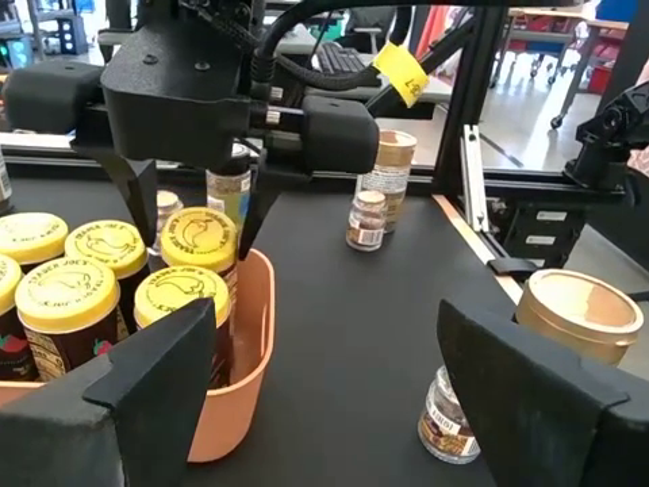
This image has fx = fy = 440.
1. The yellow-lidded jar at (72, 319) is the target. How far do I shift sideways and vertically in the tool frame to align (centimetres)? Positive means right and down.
-11.4, 5.0
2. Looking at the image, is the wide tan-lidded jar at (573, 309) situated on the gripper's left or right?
right
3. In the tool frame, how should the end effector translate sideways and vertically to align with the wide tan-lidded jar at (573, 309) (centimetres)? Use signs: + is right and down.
14.9, 5.8
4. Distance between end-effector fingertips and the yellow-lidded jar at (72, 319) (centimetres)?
15.4
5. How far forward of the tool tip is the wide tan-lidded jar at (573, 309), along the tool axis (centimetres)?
11.8
